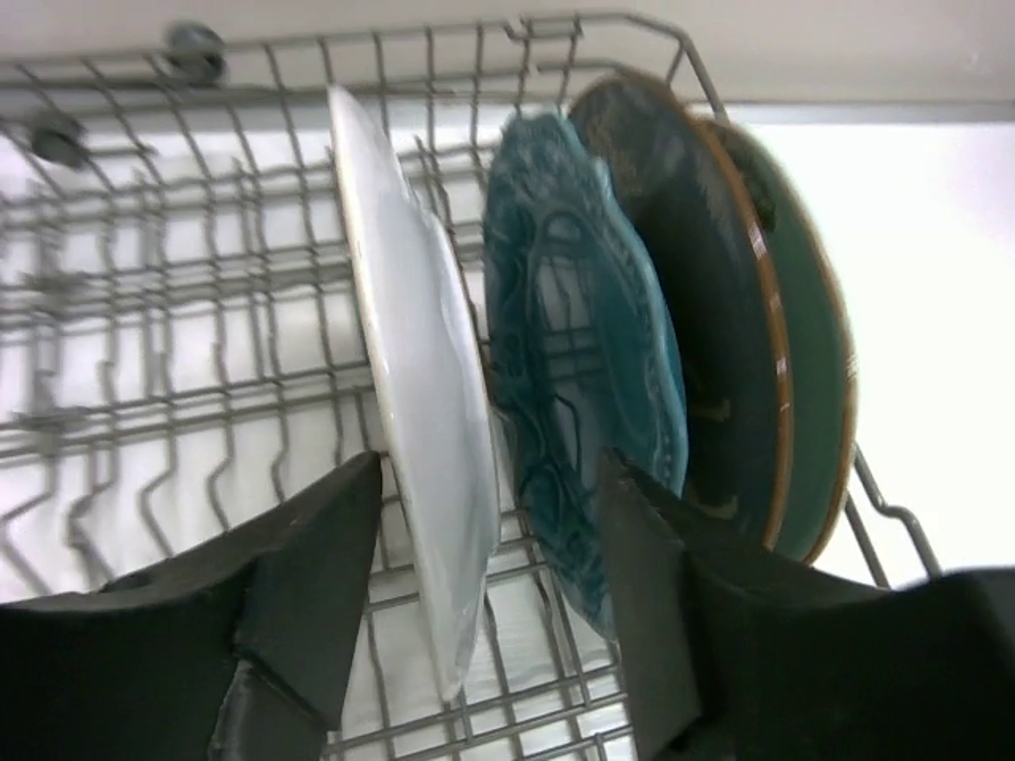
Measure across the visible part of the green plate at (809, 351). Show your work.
Actual span ≈ 11.9 cm
Edge pixels: (759, 142), (831, 534)
Span in pixels = √((831 - 759)² + (534 - 142)²) = 399 px
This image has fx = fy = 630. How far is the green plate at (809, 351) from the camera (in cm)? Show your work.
Depth = focal length · actual span / span in pixels = 630 · 11.9 / 399 = 18.8 cm
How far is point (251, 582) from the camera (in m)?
0.08
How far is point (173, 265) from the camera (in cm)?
36.9
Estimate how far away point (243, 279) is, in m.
0.37
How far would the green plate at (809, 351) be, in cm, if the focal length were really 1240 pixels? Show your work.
Depth = focal length · actual span / span in pixels = 1240 · 11.9 / 399 = 37.0 cm
